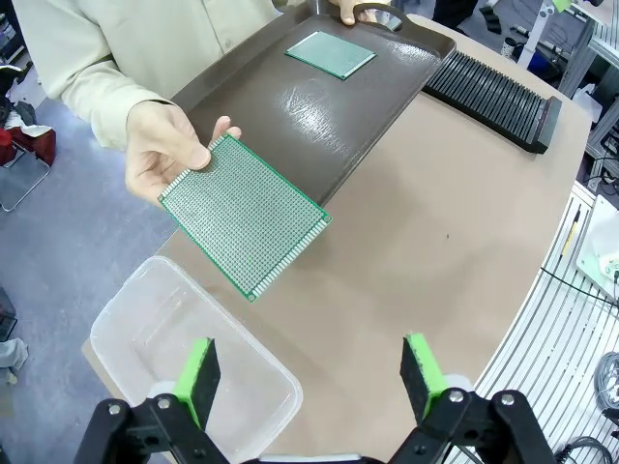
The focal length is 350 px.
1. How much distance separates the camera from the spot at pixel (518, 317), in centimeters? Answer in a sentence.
The depth of the spot at pixel (518, 317) is 64.9 cm.
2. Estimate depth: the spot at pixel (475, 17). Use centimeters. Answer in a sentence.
The z-distance from the camera to the spot at pixel (475, 17) is 220.3 cm.
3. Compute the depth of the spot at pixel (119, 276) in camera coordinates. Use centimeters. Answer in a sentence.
The estimated depth of the spot at pixel (119, 276) from the camera is 156.9 cm.
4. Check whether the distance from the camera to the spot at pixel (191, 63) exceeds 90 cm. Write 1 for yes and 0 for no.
0
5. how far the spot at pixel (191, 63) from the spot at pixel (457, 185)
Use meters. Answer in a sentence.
The vector from the spot at pixel (191, 63) to the spot at pixel (457, 185) has a length of 0.531 m.
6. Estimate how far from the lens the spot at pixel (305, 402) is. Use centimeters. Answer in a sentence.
From the viewpoint of this photo, the spot at pixel (305, 402) is 51.2 cm away.
